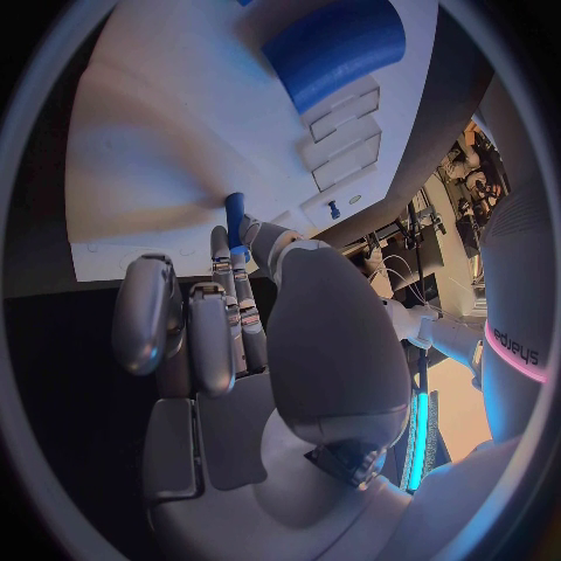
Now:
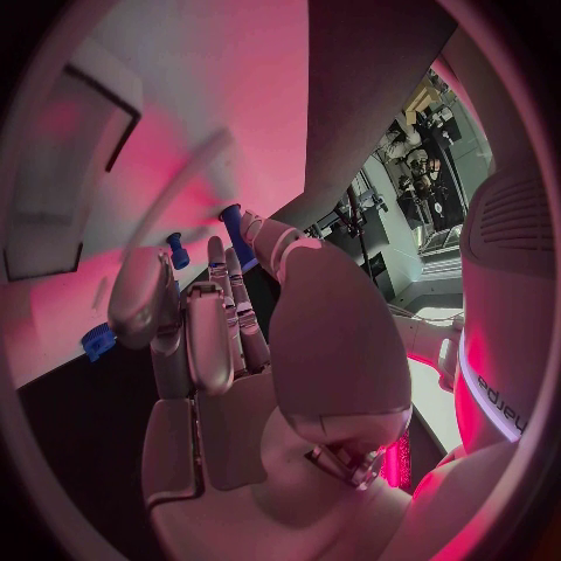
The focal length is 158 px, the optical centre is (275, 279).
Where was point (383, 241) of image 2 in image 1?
[439, 263]
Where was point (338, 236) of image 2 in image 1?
[394, 250]
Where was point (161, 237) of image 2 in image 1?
[328, 199]
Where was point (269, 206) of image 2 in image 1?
[365, 202]
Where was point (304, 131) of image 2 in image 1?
[395, 166]
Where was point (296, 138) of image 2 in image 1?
[391, 169]
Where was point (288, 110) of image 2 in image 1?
[392, 158]
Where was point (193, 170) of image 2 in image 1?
[358, 174]
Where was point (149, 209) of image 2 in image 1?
[334, 183]
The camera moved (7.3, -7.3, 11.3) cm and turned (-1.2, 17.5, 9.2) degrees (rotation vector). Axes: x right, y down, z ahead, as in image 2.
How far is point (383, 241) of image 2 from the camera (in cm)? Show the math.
Same point in image 1: (439, 263)
Lens distortion: too large to triangulate
Depth by eye ≈ 120.8 cm
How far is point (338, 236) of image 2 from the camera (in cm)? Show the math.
Same point in image 1: (394, 250)
Lens distortion: too large to triangulate
Depth by eye ≈ 130.2 cm
